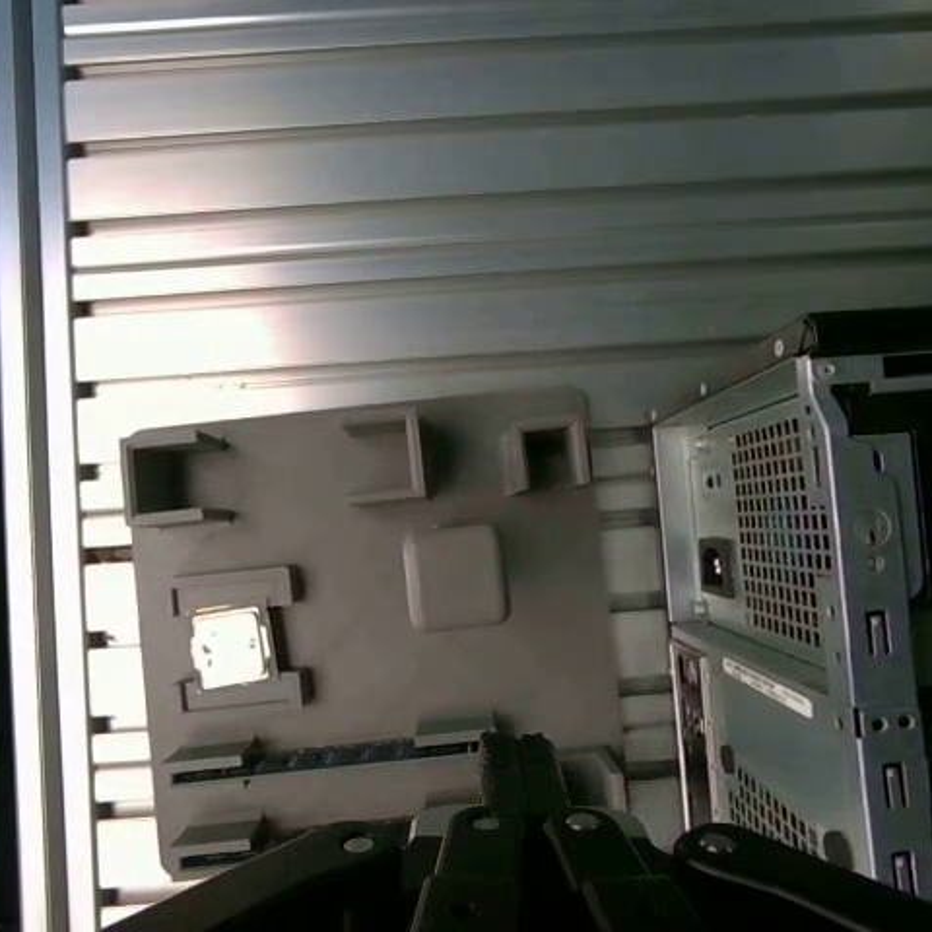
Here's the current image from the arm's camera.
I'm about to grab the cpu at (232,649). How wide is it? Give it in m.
0.036 m

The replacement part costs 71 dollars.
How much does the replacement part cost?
The replacement part costs 71 dollars.

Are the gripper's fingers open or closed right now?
They look closed

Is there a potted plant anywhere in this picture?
No, there is no potted plant in view.

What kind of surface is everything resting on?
A ridged, silvery metal surface

